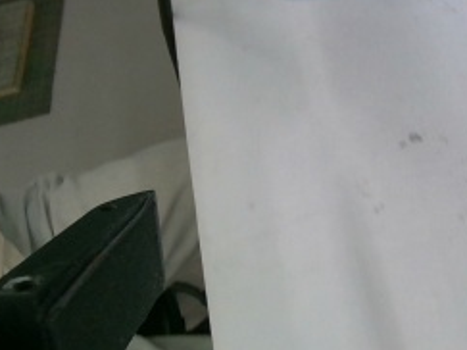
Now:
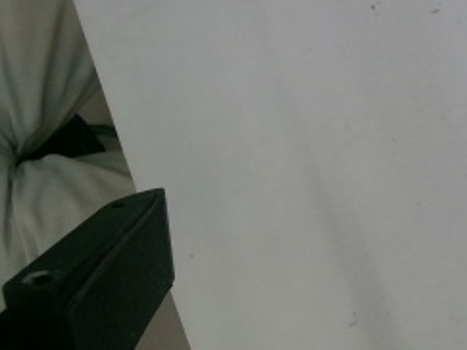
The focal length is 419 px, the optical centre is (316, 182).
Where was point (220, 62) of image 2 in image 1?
[335, 298]
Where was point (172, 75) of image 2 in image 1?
[283, 307]
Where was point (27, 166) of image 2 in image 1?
hidden
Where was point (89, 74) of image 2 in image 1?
[187, 254]
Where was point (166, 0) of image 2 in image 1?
[286, 226]
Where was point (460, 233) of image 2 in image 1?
out of view
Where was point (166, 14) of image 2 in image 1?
[284, 240]
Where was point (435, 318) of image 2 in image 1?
out of view
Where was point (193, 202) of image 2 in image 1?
out of view
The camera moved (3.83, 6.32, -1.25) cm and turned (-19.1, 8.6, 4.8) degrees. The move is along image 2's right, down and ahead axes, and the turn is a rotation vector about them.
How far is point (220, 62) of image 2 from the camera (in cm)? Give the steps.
In image 1: (335, 298)
Lens distortion: small
With the camera's turn undone = (335, 298) rotated by (19.1, -8.6, -4.8) degrees = (275, 156)
Disparity in y = 156 - 62 = 94 px
Pixels from centre = 156 - 182 = -26 px
Depth = (focal length * move down - pixels from centre * move ahead) / disparity = (419 * 6.32 - (-26) * (-1.25)) / 94 = (2648.08 - 32.5) / 94 = 2615.58 / 94 = 27.8 cm
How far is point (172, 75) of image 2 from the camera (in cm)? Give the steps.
In image 1: (283, 307)
Lens distortion: small
With the camera's turn undone = (283, 307) rotated by (19.1, -8.6, -4.8) degrees = (225, 170)
Disparity in y = 170 - 75 = 95 px
Pixels from centre = 170 - 182 = -12 px
Depth = (focal length * move down - pixels from centre * move ahead) / disparity = (419 * 6.32 - (-12) * (-1.25)) / 95 = (2648.08 - 15) / 95 = 2633.08 / 95 = 27.7 cm
